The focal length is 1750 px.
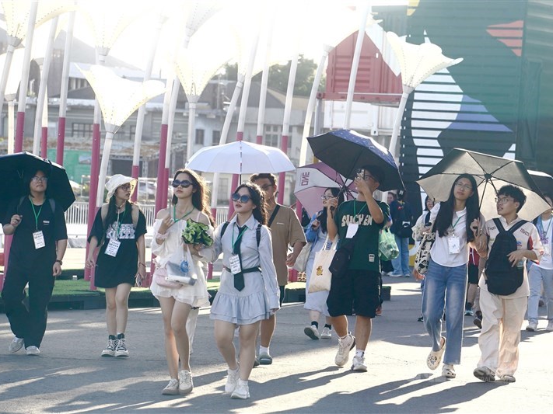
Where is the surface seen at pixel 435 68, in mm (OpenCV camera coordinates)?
(2735, -2375, 30003)

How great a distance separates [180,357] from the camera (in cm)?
1402

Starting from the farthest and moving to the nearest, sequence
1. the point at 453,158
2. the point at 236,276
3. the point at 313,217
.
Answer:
the point at 313,217, the point at 453,158, the point at 236,276

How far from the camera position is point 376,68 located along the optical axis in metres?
52.0

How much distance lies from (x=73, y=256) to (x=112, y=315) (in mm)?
24332

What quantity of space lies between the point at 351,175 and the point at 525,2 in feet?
66.6

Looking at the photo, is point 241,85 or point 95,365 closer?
point 95,365

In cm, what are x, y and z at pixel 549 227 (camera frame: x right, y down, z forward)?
(360, 27, 2307)

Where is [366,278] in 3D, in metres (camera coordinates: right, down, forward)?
(0.81, 0.65, 15.79)

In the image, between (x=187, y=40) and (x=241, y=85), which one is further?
(x=241, y=85)

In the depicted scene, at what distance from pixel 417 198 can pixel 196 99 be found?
1186cm

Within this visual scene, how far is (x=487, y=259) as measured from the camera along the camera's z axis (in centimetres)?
1590

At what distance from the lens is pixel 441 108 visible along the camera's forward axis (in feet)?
124

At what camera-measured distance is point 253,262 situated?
13.8m

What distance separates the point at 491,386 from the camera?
1517 centimetres

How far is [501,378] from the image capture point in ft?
50.9

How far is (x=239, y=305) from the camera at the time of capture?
13657 millimetres

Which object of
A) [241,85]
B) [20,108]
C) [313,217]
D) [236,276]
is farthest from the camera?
[241,85]

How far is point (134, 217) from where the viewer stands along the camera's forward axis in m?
17.4

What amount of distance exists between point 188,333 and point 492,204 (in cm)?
313

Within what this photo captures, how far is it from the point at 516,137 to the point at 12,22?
15512mm

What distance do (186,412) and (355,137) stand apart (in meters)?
4.59
